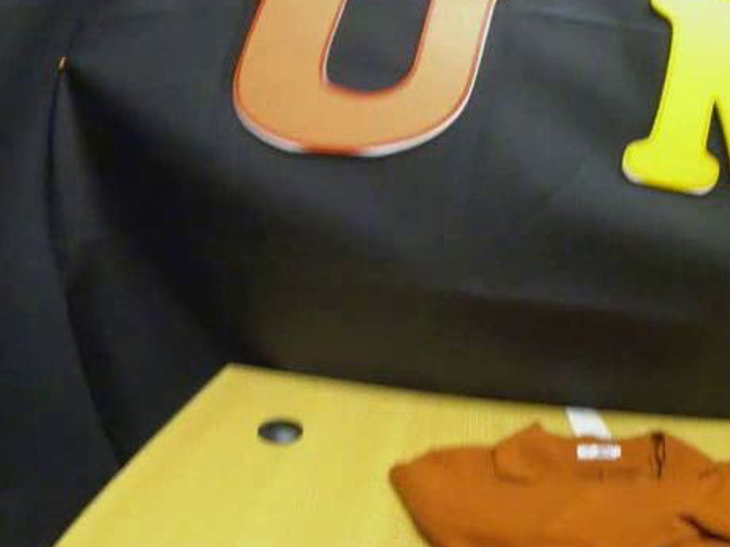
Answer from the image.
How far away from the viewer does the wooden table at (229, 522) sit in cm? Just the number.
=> 39.4
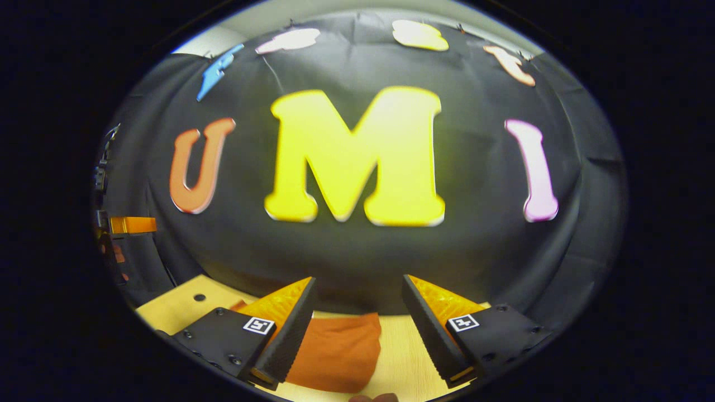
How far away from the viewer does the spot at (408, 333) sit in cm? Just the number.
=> 35.6
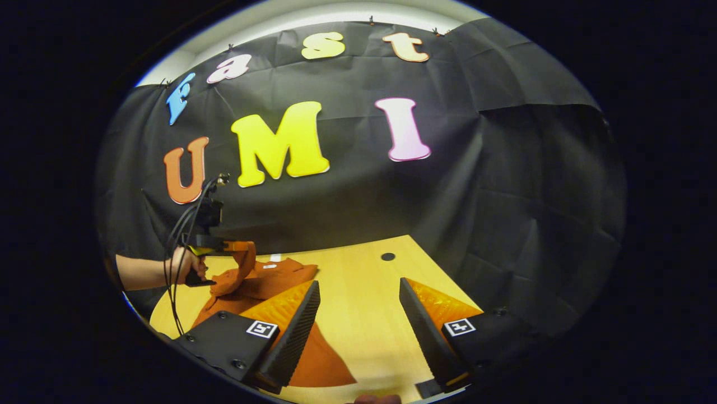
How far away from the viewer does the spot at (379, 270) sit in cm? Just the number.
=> 57.0
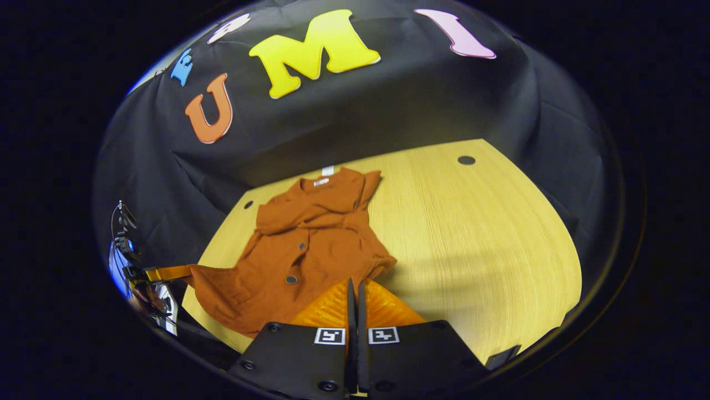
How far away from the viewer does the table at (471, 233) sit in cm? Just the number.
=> 28.0
